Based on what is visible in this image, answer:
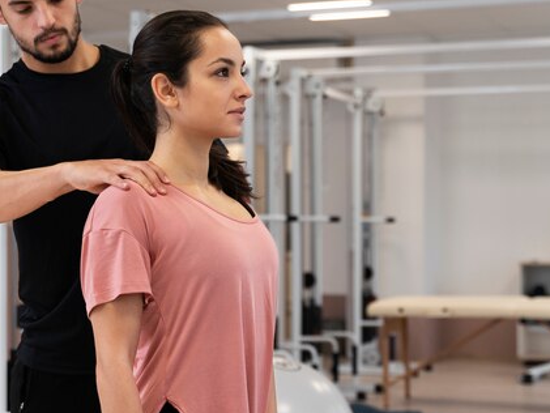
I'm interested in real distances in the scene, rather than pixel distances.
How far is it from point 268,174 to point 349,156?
264 centimetres

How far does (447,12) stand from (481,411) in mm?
2557

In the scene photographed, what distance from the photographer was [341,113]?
8.57 meters

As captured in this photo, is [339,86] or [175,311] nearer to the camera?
[175,311]

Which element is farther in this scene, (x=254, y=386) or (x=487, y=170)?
(x=487, y=170)

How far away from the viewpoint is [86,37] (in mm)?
7713

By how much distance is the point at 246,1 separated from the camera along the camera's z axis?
6857 millimetres

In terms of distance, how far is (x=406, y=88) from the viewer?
809cm

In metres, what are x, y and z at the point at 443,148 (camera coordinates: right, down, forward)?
(1.28, -0.44, 8.63)

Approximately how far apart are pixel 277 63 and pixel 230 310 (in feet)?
14.8

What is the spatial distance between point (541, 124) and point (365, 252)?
172cm

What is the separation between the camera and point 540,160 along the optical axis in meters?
8.35

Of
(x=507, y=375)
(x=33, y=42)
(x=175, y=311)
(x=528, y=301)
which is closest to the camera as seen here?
(x=175, y=311)

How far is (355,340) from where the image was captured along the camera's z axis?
7.16 metres

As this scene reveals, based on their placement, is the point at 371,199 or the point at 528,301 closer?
the point at 528,301

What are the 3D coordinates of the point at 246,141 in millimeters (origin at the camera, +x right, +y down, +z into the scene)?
(-129, -289, 5079)

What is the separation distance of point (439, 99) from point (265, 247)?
736cm

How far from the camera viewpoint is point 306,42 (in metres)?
8.25

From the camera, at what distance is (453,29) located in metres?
7.99

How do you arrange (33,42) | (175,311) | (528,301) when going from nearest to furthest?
(175,311) → (33,42) → (528,301)

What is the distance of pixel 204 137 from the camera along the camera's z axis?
1.39m

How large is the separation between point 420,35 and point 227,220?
6982 mm

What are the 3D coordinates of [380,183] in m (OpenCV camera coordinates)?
(0.78, -0.17, 8.35)
